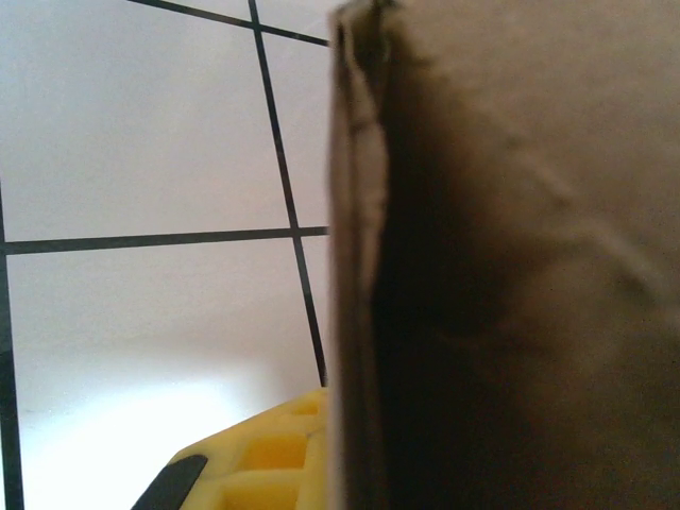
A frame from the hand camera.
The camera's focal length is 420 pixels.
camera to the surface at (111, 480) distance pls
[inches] The camera is 4.9 in from the surface at (111, 480).
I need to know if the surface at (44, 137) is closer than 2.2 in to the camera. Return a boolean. false
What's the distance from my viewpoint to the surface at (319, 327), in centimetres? Estimated at 17.3 cm.
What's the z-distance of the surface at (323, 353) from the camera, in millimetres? Its depth is about 171 mm.
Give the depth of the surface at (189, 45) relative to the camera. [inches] I'd estimate 6.8 in.
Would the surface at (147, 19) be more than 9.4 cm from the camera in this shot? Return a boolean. true
